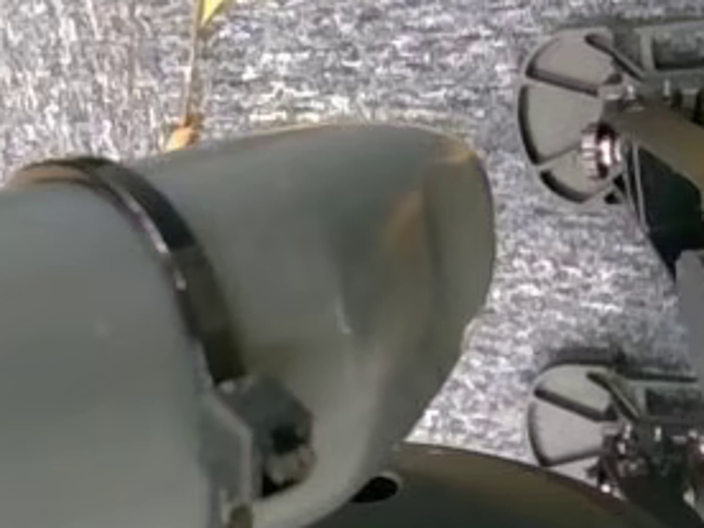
Question: More than 930 mm between the camera and the surface at (633, 75)? Answer in JSON.
Answer: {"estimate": false}

Question: How far are the surface at (633, 75) and the surface at (480, 36) from each other in millimeters? Answer in JSON.
Answer: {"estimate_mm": 73}

Question: The surface at (156, 67) vs the surface at (485, 8), which is nearer the lens? Answer in JSON.
Answer: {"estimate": "surface at (485, 8)"}

Question: I'm wondering how far the surface at (582, 269) is from the surface at (116, 1). (in millimeters) Answer in JSON.
Answer: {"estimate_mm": 289}

Question: distance from the surface at (156, 67) to the surface at (503, 381) in millimeters? Answer in JSON.
Answer: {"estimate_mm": 258}

Question: Camera-to-surface at (116, 1) range in millimeters? Answer in JSON.
Answer: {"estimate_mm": 618}

Question: From where this photo was taken, how far away is the surface at (582, 269) in millimeters? Answer in JSON.
Answer: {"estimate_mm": 585}

